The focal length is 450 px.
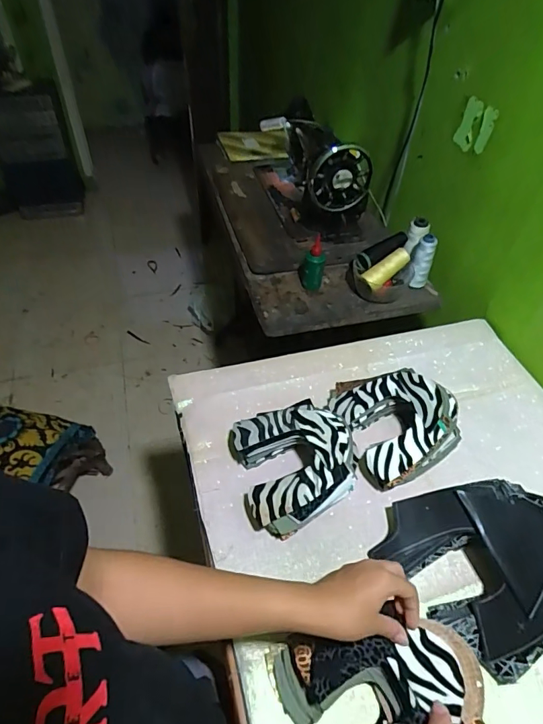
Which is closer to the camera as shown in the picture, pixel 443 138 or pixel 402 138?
pixel 443 138

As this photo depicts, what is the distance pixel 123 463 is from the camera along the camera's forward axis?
1.470 metres

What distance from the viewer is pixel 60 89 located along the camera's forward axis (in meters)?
2.031

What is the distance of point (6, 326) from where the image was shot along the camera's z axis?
1.774m

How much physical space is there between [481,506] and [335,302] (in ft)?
1.628

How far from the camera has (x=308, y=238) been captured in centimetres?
100.2

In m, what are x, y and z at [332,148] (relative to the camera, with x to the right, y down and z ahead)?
(0.114, -0.401, 0.836)

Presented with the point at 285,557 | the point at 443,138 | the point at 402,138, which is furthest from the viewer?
the point at 402,138

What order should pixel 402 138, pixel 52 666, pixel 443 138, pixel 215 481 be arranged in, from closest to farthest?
1. pixel 52 666
2. pixel 215 481
3. pixel 443 138
4. pixel 402 138

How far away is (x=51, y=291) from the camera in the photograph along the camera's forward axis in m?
1.891

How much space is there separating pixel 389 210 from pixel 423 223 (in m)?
0.224

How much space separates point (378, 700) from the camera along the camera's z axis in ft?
1.508

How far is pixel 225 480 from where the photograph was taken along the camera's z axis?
0.628 m

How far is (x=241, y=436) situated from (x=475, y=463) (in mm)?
357

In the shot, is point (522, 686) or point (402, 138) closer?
point (522, 686)

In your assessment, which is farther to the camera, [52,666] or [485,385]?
[485,385]

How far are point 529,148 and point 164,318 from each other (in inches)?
58.18

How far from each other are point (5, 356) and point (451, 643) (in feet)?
5.668

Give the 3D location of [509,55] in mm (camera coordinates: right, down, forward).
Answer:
(369, -476, 690)

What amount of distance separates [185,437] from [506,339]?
2.076 ft

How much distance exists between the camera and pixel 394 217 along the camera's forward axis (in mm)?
1103

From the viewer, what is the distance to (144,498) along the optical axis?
4.848 ft

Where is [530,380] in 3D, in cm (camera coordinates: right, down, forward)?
(45.2, 3.2, 77.7)
